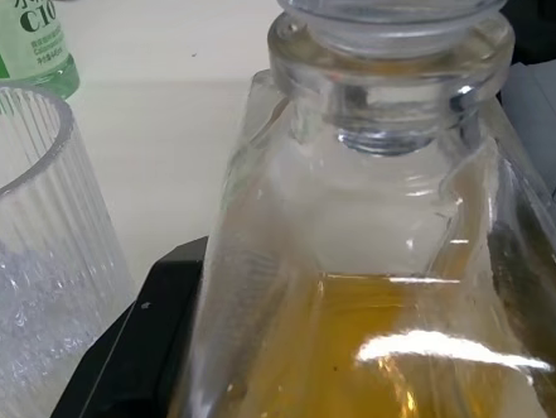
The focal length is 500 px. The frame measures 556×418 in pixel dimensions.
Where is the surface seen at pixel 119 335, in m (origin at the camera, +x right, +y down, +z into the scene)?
(-0.020, 0.016, 0.066)

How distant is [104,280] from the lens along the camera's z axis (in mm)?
160

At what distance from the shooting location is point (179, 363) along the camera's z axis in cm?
6.5

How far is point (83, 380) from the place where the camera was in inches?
2.51

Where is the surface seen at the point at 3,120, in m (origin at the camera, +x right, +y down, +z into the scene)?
(-0.083, -0.027, 0.158)

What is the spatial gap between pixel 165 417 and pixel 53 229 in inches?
3.35

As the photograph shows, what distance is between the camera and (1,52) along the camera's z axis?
29.6 cm

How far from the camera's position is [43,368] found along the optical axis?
0.497 feet

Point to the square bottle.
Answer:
(416, 304)

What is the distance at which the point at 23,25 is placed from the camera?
0.29m

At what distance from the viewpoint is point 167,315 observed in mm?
68

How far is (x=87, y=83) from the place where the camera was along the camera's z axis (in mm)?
347
